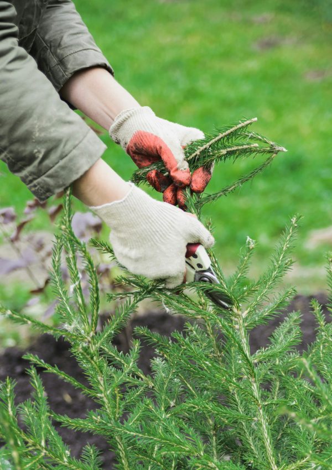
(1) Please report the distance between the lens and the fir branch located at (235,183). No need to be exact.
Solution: About 129 centimetres.
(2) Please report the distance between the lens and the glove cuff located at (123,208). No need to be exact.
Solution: About 120 centimetres.
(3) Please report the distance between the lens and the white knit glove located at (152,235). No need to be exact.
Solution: About 120 centimetres.
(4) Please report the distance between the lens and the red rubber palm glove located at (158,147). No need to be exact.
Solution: About 132 centimetres.
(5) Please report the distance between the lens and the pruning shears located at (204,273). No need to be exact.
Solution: About 122 centimetres.
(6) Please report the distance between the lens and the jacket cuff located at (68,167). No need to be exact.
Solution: About 118 centimetres.
